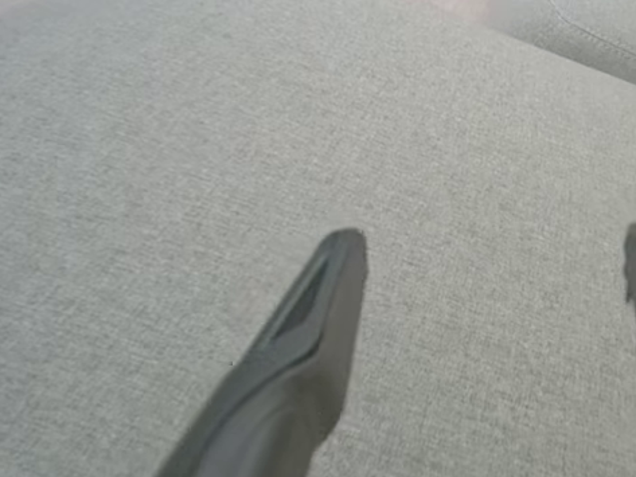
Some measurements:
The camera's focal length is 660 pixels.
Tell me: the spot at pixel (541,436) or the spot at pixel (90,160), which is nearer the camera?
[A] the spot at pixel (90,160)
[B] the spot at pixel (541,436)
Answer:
[B]
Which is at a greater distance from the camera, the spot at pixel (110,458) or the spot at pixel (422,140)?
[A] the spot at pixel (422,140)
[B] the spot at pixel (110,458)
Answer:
[A]
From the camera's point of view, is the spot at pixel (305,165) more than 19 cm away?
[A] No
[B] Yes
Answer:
[B]
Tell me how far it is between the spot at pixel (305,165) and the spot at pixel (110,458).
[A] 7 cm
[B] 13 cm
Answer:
[B]
